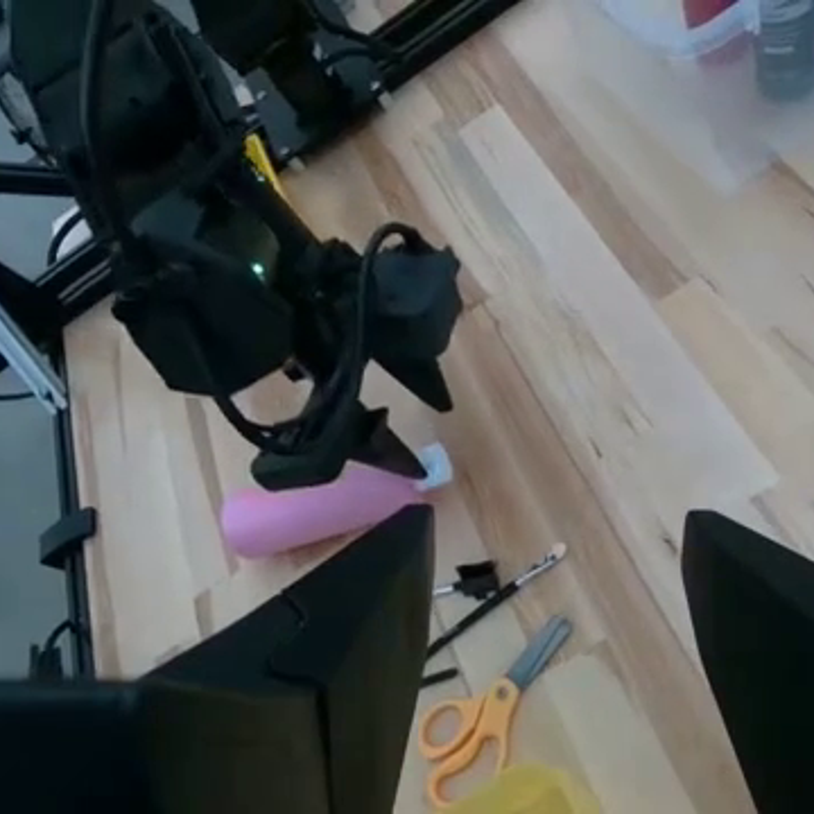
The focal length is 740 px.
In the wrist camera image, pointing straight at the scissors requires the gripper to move down.
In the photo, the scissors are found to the left of the gripper.
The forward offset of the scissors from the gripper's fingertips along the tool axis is 10 in.
